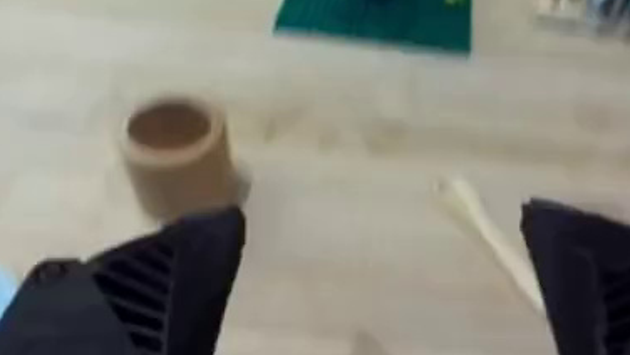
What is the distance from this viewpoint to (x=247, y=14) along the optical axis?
51.4cm

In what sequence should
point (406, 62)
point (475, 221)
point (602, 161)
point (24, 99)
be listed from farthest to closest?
point (406, 62) → point (24, 99) → point (602, 161) → point (475, 221)

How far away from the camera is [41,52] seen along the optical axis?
0.474 meters

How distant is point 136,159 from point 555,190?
25.6 centimetres

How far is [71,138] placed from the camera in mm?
415

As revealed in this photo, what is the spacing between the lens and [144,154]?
0.328 meters

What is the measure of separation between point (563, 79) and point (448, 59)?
0.303 feet

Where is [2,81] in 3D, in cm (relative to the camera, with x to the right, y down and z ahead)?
(-21.7, -6.8, 45.3)

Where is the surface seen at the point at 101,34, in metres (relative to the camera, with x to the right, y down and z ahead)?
(-0.164, -0.111, 0.492)

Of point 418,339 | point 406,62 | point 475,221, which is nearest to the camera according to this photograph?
point 418,339

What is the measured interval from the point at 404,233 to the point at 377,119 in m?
0.100

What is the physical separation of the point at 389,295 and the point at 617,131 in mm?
222

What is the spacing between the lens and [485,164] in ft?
1.314

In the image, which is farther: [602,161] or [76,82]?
[76,82]

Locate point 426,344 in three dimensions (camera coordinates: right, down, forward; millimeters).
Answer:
(58, 87, 316)

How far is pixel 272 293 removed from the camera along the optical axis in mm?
337

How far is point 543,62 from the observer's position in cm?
47.7

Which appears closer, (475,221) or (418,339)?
(418,339)

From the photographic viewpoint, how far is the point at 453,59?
478 mm

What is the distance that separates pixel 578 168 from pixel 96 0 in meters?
0.402

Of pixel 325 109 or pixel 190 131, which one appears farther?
pixel 325 109

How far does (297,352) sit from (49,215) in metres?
0.170

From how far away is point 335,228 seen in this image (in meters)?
0.366
